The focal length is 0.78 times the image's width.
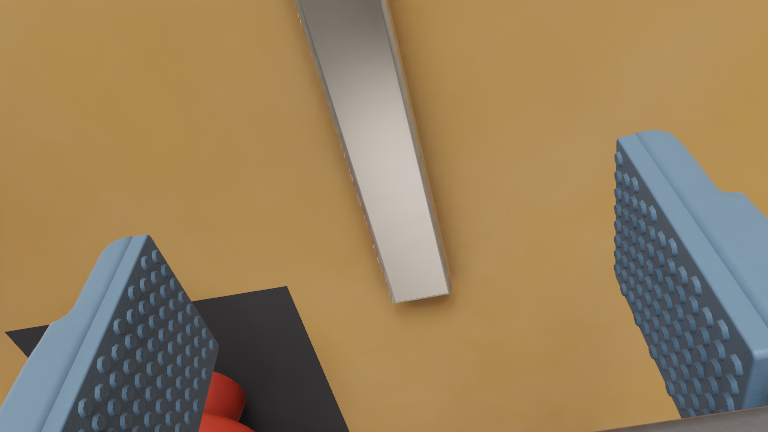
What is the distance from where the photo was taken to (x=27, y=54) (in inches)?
6.24

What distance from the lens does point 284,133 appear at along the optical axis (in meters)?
0.175

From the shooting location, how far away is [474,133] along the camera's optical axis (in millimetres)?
176

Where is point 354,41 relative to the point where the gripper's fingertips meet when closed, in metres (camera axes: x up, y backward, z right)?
(0.052, -0.019, -0.009)

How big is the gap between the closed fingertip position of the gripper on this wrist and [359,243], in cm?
7.2

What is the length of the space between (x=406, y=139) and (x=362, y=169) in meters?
0.016

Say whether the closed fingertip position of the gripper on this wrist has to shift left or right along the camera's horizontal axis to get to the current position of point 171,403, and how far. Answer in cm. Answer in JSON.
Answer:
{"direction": "left", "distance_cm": 4.4}

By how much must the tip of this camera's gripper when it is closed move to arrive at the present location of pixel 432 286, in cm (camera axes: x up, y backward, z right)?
(-1.6, -7.3, 1.5)

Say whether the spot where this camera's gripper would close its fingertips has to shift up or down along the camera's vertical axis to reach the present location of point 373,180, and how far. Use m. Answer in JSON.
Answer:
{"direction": "up", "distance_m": 0.019}

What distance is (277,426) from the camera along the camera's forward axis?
10.55 inches

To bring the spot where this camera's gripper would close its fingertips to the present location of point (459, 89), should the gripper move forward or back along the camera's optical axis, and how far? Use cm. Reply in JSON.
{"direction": "forward", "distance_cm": 3.6}

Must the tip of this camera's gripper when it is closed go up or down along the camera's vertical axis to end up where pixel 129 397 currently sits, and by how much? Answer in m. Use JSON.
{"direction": "down", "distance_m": 0.024}

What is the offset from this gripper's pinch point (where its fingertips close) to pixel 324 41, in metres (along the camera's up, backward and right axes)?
(0.052, -0.019, -0.016)

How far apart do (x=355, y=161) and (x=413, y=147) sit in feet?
0.056

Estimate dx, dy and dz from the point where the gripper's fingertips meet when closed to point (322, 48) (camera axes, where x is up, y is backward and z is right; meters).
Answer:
(0.050, -0.020, -0.017)

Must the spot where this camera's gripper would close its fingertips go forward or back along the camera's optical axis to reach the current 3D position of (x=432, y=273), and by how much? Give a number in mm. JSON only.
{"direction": "forward", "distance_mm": 69}

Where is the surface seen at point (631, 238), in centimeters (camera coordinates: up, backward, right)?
(-0.4, -11.4, 4.7)

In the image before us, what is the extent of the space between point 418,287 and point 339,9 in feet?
0.320

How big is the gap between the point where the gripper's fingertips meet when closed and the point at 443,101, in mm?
58

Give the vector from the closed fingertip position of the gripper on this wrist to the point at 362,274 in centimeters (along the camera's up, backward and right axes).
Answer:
(-1.2, -8.0, -0.9)
